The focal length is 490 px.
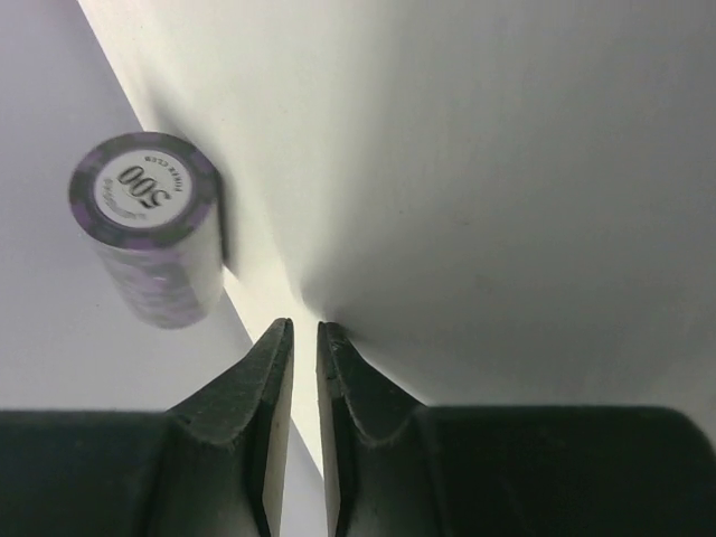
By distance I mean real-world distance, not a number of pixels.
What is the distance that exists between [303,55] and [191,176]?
0.235 ft

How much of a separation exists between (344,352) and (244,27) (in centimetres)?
6.9

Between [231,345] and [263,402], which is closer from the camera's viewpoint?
[263,402]

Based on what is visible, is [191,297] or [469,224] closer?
[469,224]

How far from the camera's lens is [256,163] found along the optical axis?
110mm

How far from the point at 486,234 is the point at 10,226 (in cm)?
16.3

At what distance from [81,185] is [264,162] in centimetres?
6.0

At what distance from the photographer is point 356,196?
8.7 centimetres

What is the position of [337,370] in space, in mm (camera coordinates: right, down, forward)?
(-4, 21, 100)

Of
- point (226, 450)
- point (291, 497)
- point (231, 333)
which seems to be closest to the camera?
point (226, 450)

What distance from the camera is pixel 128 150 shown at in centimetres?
13.3

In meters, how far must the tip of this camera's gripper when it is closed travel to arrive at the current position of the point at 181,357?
0.113

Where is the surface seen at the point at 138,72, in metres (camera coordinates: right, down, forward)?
(-0.066, -0.059, 0.139)

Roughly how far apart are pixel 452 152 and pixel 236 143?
6.5cm

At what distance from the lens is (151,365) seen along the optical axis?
0.731 ft

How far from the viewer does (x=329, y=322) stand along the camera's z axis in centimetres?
13.5

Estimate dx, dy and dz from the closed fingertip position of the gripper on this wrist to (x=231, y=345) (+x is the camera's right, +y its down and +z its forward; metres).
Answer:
(-0.051, 0.022, 0.102)

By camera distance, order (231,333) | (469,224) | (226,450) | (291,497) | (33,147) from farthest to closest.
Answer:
1. (291,497)
2. (231,333)
3. (33,147)
4. (469,224)
5. (226,450)

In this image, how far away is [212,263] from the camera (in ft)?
0.507

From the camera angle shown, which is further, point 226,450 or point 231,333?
point 231,333

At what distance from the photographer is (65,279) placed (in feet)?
0.578

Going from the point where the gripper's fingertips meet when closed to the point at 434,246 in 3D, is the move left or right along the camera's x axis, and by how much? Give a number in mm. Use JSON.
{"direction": "right", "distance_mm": 28}

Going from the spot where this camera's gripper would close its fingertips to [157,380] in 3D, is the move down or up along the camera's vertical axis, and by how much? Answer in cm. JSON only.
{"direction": "down", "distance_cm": 3.7}

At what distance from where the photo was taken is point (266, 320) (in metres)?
0.186

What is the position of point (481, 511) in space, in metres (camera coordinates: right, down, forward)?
(0.008, 0.015, 0.031)

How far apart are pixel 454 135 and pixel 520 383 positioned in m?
0.046

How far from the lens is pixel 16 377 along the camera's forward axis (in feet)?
0.576
